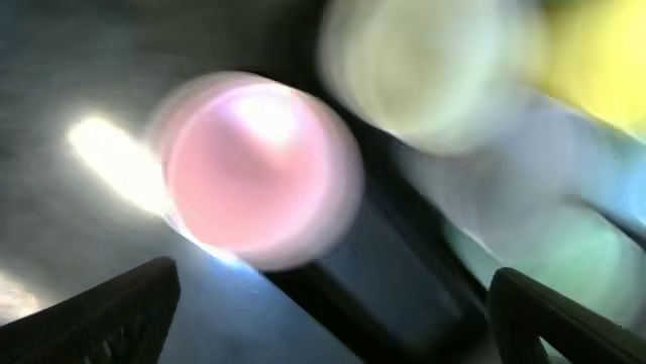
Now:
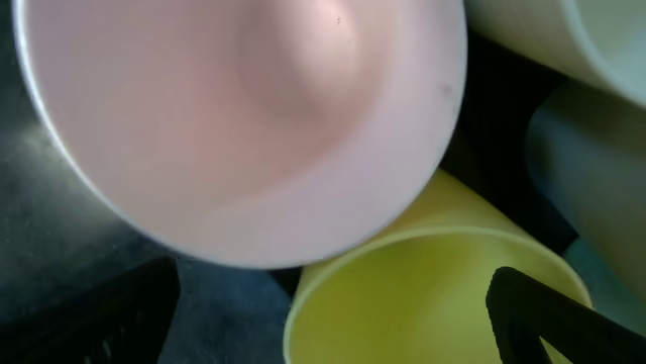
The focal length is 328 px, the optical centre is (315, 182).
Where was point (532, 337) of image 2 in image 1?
on the gripper
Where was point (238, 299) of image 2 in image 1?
[236, 326]
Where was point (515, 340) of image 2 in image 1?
on the gripper
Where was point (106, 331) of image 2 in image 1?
on the gripper
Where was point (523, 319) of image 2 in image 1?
on the gripper
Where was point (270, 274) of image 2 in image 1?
[256, 298]
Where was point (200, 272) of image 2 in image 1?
[203, 311]
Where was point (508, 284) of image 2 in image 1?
on the gripper
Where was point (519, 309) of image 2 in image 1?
on the gripper
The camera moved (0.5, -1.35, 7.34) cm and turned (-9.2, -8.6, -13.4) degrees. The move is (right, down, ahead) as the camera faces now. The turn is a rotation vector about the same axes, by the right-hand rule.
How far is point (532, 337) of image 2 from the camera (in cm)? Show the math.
Same point in image 1: it moves with the camera, so can't triangulate
Depth ≈ 7.2 cm
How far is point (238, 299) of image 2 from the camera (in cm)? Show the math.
Same point in image 1: (236, 326)
Lens distortion: small
With the camera's turn undone = (236, 326) rotated by (9.2, 8.6, 13.4) degrees = (266, 249)
Parallax in y = 249 - 299 = -50 px
Pixels from centre = 249 - 182 = 67 px
Depth = (focal length · move down - pixels from centre · move ahead) / parallax = (328 · (-1.35) - 67 · 7.34) / (-50) = (-442.8 - 491.78) / (-50) = -934.58 / (-50) = 18.7 cm
